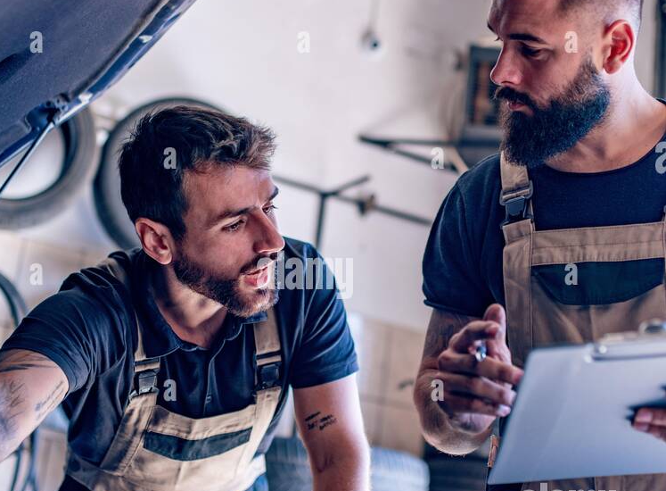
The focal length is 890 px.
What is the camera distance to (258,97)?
10.8 feet

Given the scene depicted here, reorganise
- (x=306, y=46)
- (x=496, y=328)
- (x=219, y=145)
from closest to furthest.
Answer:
1. (x=496, y=328)
2. (x=219, y=145)
3. (x=306, y=46)

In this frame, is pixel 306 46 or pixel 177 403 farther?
pixel 306 46

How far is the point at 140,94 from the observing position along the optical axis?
10.0 ft

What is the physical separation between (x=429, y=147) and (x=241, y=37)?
2.79 feet

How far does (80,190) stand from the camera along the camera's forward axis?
282 cm

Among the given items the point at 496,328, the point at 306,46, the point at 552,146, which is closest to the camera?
the point at 496,328

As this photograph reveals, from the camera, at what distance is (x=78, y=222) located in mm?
2862

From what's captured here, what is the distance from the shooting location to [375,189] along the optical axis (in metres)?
3.49

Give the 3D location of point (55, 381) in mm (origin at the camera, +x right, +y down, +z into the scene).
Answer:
(-323, 158, 1019)

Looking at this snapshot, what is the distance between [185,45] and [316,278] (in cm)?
207

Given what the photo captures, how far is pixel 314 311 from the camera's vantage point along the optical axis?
4.19 feet

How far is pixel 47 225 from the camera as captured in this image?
281 cm

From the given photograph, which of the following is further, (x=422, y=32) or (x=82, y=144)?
(x=422, y=32)

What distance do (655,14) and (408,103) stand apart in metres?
1.76

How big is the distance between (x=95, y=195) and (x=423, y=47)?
60.7 inches

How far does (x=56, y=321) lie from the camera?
1.08 m

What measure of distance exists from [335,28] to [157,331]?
251 cm

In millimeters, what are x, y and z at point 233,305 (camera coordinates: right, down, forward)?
(-140, 84, 1240)

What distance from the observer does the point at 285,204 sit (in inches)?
129

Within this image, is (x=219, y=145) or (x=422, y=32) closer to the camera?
(x=219, y=145)

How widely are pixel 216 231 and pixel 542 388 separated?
2.17 feet

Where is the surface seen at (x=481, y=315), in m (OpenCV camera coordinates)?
(0.19, 0.09, 1.13)
